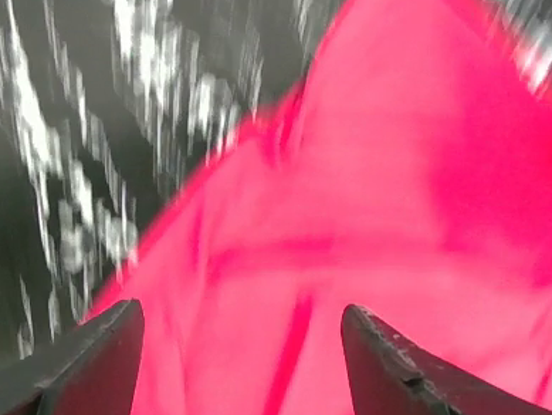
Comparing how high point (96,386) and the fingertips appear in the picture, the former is lower.
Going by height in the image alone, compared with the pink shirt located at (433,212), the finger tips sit lower.
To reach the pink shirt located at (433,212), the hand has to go right.
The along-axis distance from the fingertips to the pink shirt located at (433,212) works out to 24 cm.
